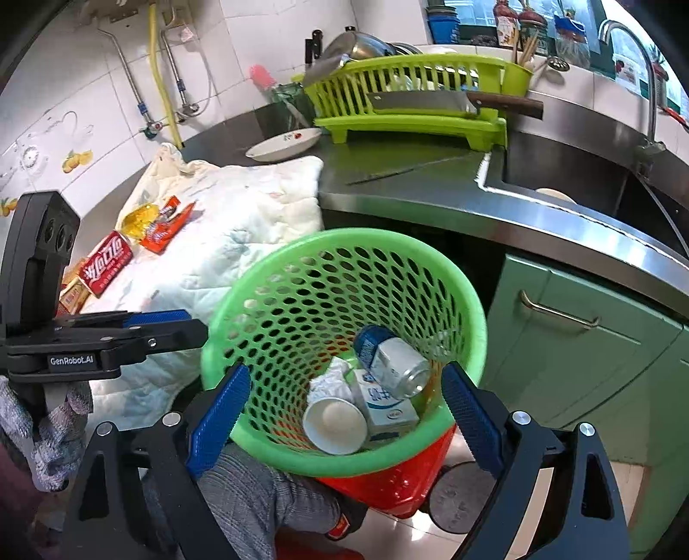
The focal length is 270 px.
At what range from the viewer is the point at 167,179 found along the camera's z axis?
588 millimetres

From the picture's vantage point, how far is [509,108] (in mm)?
258

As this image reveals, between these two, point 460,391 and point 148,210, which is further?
point 148,210

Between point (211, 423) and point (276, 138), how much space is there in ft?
2.286

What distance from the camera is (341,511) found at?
0.394 m

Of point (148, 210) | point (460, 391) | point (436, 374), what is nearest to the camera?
point (460, 391)

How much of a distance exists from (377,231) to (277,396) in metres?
0.248

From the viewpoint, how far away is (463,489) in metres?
0.453

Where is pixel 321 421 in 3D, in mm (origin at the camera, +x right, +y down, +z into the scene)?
(-26, 156, 298)

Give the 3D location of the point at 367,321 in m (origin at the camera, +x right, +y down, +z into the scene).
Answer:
(0.037, 0.043, 0.412)

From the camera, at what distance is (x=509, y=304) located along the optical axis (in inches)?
12.06

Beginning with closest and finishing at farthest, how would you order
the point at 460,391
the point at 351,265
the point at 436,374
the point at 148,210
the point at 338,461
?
the point at 460,391, the point at 338,461, the point at 436,374, the point at 351,265, the point at 148,210

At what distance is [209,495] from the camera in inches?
8.82

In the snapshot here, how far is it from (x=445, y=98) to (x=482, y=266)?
27.7 centimetres

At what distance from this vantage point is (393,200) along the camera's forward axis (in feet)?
1.000

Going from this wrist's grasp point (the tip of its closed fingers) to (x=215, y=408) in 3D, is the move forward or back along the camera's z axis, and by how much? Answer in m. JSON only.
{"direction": "back", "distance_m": 0.050}

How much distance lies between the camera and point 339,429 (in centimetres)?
29.1

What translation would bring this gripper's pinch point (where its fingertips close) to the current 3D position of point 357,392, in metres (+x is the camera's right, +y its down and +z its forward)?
(0.019, 0.104, 0.229)

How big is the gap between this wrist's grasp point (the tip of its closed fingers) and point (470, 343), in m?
0.119

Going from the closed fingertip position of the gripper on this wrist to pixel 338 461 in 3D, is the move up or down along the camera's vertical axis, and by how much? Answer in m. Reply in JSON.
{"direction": "down", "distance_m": 0.075}

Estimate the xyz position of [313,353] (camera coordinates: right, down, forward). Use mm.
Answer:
(-49, 98, 423)

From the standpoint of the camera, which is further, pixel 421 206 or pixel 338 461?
pixel 421 206

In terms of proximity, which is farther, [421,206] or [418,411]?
[418,411]

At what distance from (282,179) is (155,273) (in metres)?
0.236

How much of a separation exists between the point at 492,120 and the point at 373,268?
327mm

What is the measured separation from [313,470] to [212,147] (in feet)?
3.012

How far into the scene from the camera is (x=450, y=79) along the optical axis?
30.1 cm
